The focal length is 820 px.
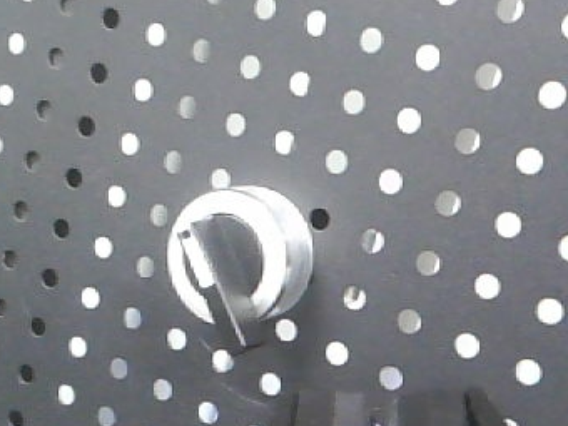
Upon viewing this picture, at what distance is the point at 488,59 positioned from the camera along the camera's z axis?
204mm

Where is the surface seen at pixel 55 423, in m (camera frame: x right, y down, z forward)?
(-0.074, 0.069, 0.280)

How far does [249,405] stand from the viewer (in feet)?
0.800

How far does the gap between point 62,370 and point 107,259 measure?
0.136 feet

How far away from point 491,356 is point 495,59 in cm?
7.6

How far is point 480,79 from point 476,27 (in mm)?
13

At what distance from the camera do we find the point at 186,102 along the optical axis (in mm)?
248

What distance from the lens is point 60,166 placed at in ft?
0.893

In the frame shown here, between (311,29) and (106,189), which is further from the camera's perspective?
(106,189)

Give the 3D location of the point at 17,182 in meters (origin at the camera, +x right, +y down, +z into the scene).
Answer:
(-0.085, -0.010, 0.281)

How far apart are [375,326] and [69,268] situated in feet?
0.347

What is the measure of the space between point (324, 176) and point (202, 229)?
0.037m

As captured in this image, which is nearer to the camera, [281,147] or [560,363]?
[560,363]

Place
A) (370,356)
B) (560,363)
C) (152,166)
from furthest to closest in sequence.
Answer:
(152,166), (370,356), (560,363)

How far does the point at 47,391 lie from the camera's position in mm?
281

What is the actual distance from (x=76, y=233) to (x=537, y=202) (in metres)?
0.146

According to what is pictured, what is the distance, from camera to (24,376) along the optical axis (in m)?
0.288

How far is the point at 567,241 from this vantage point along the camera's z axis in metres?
0.198

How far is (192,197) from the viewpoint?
25.0 centimetres

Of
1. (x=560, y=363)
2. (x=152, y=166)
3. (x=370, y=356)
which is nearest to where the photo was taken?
(x=560, y=363)

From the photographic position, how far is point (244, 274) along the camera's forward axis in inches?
8.53

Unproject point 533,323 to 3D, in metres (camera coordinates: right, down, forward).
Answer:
(0.063, 0.028, 0.203)

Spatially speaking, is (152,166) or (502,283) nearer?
(502,283)
